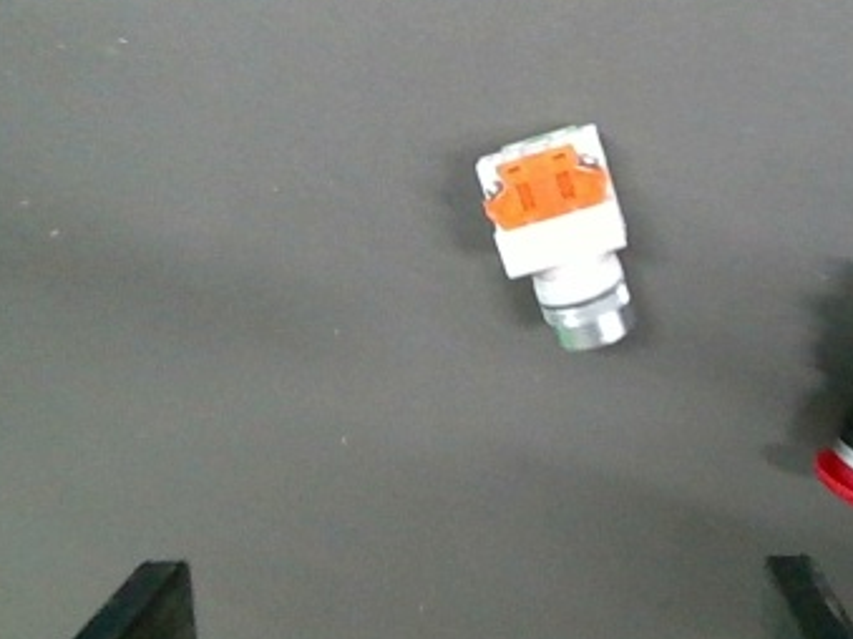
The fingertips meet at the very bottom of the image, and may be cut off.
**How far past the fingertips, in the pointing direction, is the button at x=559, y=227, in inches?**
about 4.8 in

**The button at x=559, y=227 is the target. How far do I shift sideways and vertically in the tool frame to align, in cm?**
1.5 cm right and 6.0 cm up

